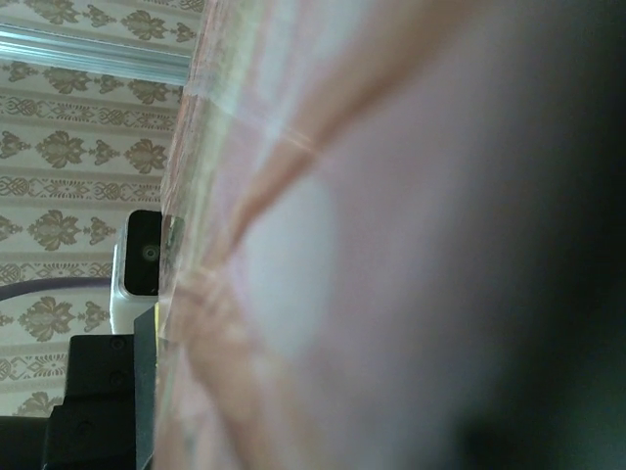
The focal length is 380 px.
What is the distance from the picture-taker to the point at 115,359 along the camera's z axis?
0.15 m

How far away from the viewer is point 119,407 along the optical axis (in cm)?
13.9

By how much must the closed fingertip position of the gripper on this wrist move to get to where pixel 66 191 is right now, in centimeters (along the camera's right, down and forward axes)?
(-42.2, -10.9, 54.4)

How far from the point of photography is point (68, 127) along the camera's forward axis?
66.0 cm

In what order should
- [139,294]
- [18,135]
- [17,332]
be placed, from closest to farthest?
[139,294] < [17,332] < [18,135]

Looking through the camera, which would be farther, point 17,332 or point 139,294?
point 17,332

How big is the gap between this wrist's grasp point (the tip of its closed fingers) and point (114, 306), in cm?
12.7

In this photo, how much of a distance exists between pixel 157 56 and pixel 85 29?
4.67 inches

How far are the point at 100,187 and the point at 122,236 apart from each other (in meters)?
0.56

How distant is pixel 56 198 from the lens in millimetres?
630

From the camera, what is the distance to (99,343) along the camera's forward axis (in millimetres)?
149

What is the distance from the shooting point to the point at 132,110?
70.5cm

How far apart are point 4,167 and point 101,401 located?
66.1cm

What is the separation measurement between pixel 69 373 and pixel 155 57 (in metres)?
0.72

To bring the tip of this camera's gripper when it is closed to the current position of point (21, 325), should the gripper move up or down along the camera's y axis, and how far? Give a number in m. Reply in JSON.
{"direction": "down", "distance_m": 0.103}

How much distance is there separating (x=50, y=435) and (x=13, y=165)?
663mm

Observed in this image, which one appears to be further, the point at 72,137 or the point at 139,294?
the point at 72,137

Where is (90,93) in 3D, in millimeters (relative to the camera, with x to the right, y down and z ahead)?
(-409, -256, 686)

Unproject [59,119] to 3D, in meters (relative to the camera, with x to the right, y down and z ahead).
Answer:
(-0.447, -0.200, 0.657)

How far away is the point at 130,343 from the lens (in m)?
0.15

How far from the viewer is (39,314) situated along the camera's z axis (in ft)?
1.92

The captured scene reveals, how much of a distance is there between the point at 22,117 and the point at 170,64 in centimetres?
26.8

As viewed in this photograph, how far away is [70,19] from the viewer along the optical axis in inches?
24.63

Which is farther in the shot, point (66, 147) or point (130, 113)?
point (130, 113)

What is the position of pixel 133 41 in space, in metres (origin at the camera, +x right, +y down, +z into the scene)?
(-0.330, -0.349, 0.684)

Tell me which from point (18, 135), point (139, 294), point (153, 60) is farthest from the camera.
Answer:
point (153, 60)
